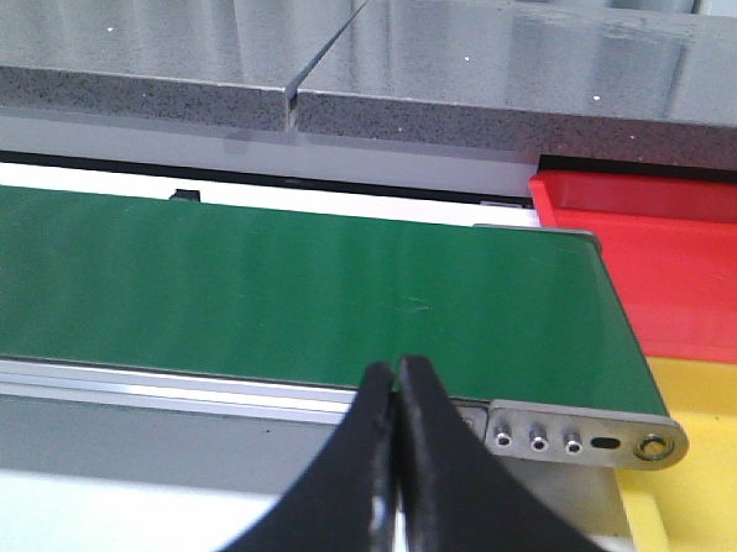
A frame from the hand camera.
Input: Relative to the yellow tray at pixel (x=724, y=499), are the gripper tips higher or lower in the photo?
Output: higher
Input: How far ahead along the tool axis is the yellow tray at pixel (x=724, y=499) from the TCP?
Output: 13.8 cm
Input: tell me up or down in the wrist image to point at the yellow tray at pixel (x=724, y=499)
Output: down
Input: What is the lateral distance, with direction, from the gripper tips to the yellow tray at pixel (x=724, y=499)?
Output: right by 15.7 cm
